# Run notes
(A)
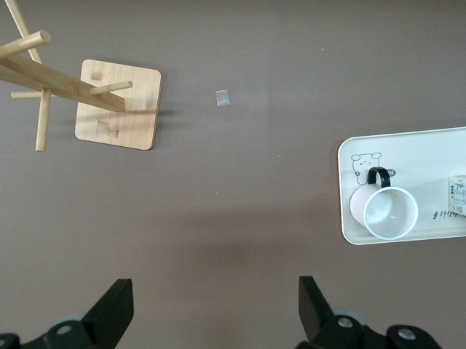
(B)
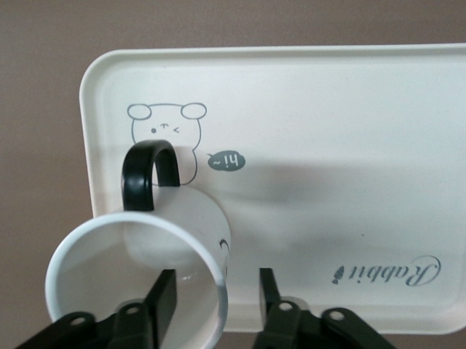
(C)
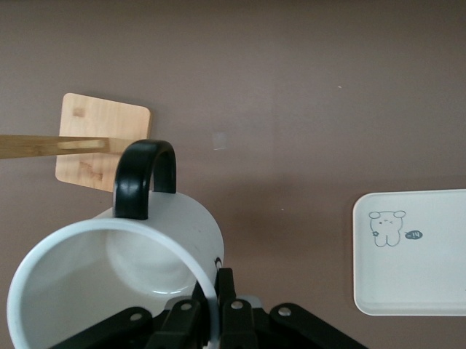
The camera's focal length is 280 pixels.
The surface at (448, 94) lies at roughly 44.5 centimeters from the camera.
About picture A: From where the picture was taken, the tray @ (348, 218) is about 57.4 centimeters away.
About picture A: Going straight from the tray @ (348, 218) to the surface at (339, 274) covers 12.3 centimeters.
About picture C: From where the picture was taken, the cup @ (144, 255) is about 20.1 centimeters away.
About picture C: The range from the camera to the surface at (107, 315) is 17.6 centimeters.
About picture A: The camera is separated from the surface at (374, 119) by 55.6 centimeters.
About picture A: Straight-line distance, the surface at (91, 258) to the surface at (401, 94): 72.2 centimeters.
